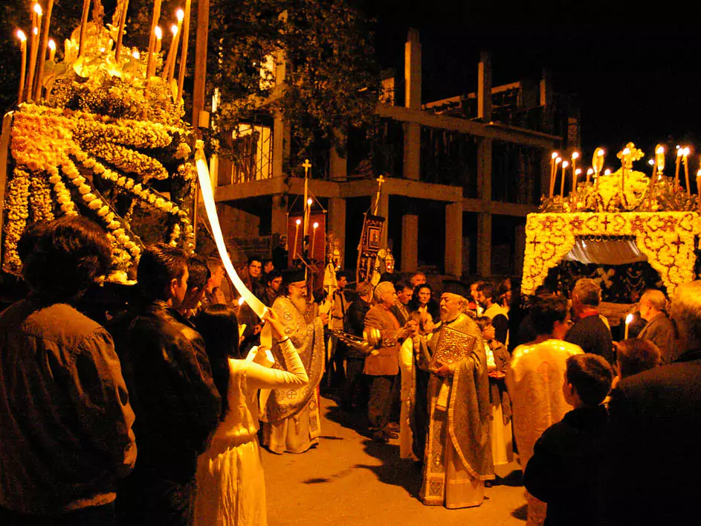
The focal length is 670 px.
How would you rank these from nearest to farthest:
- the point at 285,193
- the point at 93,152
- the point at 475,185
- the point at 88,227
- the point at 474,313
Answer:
the point at 88,227
the point at 93,152
the point at 474,313
the point at 285,193
the point at 475,185

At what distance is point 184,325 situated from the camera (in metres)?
2.93

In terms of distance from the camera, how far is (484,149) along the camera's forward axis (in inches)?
956

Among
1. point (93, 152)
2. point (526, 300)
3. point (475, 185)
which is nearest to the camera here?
point (93, 152)

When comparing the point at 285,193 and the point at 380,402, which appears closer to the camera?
the point at 380,402

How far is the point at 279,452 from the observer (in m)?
7.12

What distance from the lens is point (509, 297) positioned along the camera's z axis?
8.58m

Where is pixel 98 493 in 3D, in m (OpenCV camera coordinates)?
(-0.83, 0.76, 2.21)

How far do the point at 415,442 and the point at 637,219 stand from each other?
5998 mm

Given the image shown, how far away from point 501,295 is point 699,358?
6.27 meters

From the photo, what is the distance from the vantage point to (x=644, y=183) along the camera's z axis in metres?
10.6

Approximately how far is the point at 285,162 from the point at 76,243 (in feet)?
60.1

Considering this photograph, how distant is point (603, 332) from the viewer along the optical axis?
567 cm

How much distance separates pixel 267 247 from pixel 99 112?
14594 millimetres

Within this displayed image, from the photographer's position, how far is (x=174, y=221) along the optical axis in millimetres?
3702

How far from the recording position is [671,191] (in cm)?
1026

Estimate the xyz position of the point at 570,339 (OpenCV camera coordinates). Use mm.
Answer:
(1896, 660, 5752)

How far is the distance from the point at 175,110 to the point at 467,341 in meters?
3.19

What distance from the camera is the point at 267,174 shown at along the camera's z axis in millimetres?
21670

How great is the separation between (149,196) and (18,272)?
76cm

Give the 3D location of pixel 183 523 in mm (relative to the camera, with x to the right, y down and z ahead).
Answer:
(-728, 1133, 2916)

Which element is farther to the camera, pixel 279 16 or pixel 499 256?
pixel 499 256
